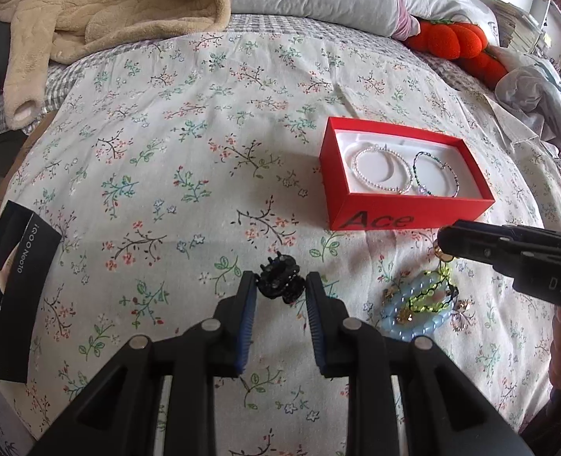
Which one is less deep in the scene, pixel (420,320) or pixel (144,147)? Pixel (420,320).
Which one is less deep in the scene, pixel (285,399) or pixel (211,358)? Pixel (211,358).
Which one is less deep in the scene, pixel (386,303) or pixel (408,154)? Pixel (386,303).
